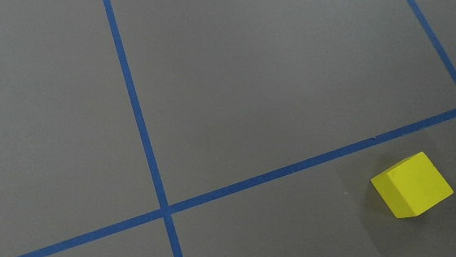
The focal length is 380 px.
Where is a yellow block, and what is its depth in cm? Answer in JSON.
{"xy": [411, 186], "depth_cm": 39.5}
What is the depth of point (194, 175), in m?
0.459
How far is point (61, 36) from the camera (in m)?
0.530
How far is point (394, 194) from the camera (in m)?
0.406
